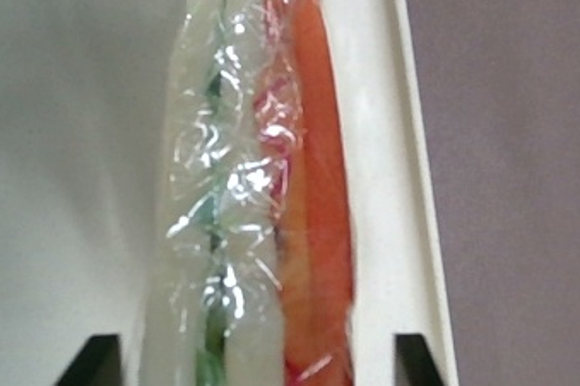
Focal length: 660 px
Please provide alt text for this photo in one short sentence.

An item with pale, green and orange-red layers, wrapped in clear plastic, rests on a white surface between two dark gripper fingertips.

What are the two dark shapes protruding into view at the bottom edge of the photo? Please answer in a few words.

The gripper's fingertips

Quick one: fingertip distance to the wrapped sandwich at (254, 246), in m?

About 0.026 m.

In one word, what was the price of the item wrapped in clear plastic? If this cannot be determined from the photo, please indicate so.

Unknown

